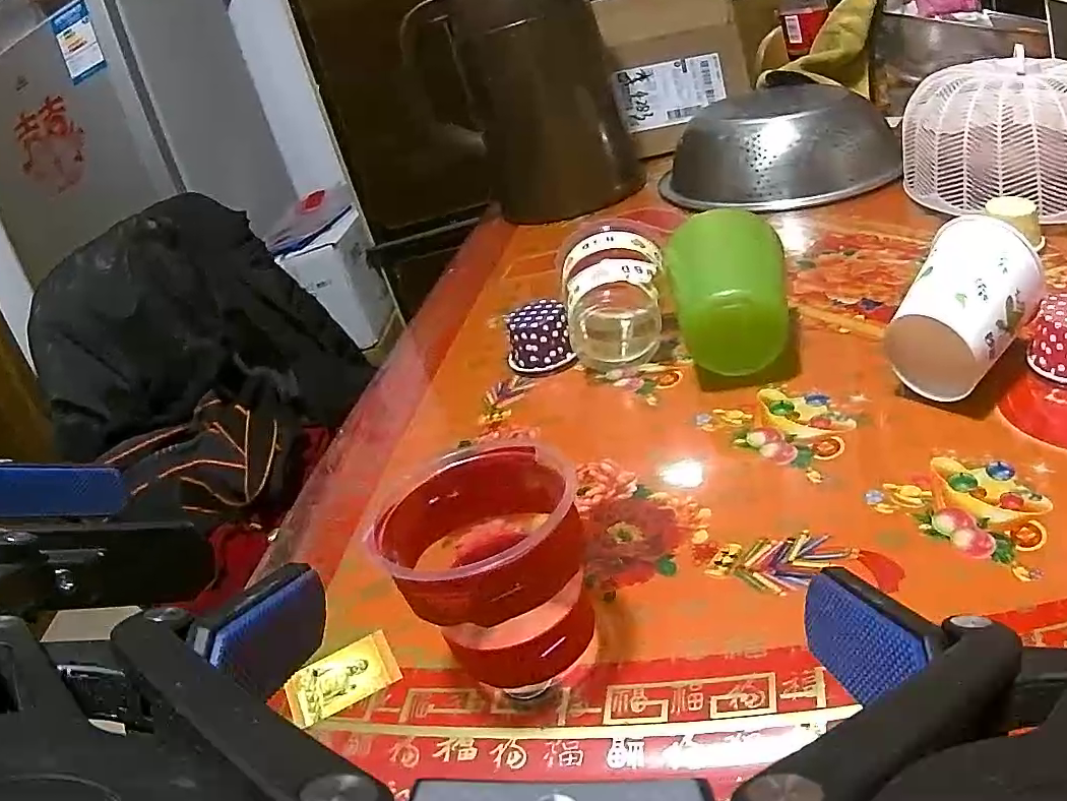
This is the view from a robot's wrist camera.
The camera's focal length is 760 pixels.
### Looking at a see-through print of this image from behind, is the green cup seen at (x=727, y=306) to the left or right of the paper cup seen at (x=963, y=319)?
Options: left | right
right

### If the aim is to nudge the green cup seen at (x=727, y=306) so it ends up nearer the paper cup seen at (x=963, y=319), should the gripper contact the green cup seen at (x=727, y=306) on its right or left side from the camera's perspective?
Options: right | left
left

